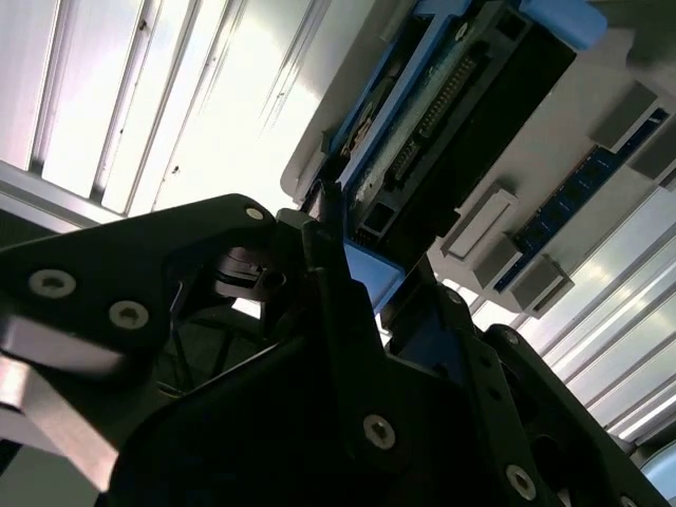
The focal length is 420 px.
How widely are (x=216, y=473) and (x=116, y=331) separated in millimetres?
25

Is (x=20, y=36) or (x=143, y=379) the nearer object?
(x=143, y=379)

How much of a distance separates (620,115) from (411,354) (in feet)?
0.713

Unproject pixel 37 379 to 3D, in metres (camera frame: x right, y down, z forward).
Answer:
(-0.043, 0.018, 0.060)

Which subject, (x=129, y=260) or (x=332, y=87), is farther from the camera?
(x=332, y=87)

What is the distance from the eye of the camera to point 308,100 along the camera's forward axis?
25.0 centimetres

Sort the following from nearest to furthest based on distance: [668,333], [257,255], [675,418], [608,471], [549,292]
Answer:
[608,471] → [257,255] → [549,292] → [668,333] → [675,418]

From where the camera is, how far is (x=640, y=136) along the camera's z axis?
226 millimetres

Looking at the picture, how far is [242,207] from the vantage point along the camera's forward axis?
0.352 ft

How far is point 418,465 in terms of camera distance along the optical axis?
68 millimetres

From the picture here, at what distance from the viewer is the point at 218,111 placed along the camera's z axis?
0.833 feet

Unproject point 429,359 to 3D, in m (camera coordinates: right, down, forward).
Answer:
(0.024, 0.027, 0.106)

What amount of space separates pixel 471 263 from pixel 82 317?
0.268 metres

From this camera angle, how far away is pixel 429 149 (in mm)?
105

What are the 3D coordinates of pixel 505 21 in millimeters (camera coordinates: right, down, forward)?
(37, -50, 91)

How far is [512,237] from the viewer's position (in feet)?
0.933

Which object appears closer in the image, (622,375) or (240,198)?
(240,198)

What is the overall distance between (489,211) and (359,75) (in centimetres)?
11.7

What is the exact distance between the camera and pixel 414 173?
10.8 centimetres

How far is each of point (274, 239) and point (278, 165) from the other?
169mm

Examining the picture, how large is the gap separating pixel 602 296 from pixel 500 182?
0.452 ft

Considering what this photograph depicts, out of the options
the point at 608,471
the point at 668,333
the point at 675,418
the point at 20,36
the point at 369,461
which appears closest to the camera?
the point at 369,461

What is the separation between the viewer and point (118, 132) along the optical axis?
0.856 ft
